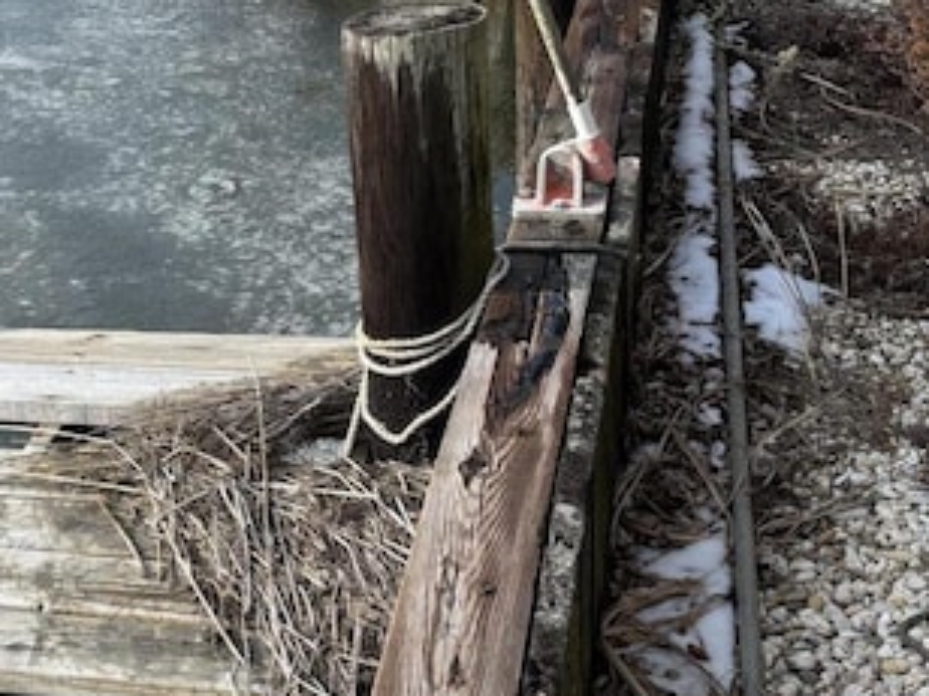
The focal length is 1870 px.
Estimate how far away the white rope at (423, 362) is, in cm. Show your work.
Edges: (501, 256), (350, 449)
Actual size ≈ 42.5 cm
Size in the image = √((501 - 350)² + (449 - 256)²) = 245 px
Depth = focal length × actual size / size in the image = 1870 × 42.5 / 245 = 324.4 cm
